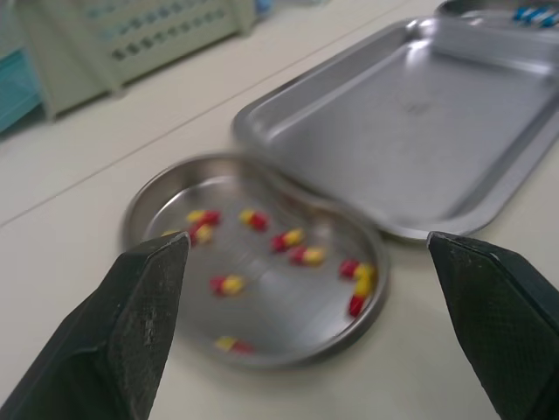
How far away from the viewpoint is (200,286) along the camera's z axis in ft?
0.644

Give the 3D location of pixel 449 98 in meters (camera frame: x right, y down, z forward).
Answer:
(0.158, -0.105, 0.322)

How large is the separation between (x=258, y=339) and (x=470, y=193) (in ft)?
0.553

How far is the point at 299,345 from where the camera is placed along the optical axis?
0.163 metres

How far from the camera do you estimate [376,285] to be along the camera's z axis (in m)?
0.172

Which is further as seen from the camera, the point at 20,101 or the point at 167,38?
the point at 167,38

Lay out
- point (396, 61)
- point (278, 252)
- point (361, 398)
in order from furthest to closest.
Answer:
point (396, 61), point (278, 252), point (361, 398)

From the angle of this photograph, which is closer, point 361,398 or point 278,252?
point 361,398

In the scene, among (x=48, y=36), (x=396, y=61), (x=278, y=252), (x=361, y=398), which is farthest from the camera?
(x=396, y=61)

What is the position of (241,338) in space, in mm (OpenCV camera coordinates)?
(-20, 64, 171)

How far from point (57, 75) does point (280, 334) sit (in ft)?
1.154

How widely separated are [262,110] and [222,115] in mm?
53

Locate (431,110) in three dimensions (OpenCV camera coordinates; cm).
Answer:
(13.6, -9.0, 31.1)

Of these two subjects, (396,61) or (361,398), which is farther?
(396,61)

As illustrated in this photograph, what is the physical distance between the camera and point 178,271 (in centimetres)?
9.2

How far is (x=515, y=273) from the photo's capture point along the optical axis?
6.8 cm

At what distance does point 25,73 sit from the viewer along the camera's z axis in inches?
12.94

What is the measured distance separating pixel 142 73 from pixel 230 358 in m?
0.377

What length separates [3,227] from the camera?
0.257m

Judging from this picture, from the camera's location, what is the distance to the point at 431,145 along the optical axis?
27.4 cm

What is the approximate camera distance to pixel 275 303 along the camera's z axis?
184 mm

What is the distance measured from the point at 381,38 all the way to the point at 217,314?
0.354 metres

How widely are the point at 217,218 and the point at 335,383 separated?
0.125 m
